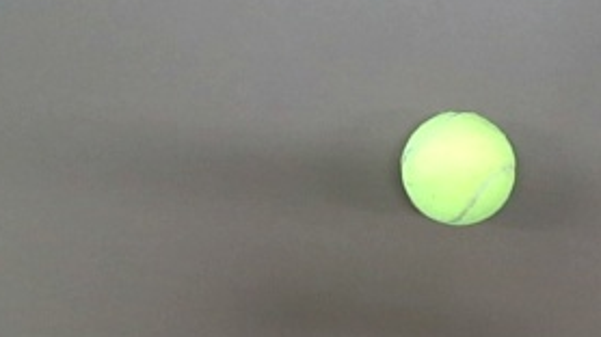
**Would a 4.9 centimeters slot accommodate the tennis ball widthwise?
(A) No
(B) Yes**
A

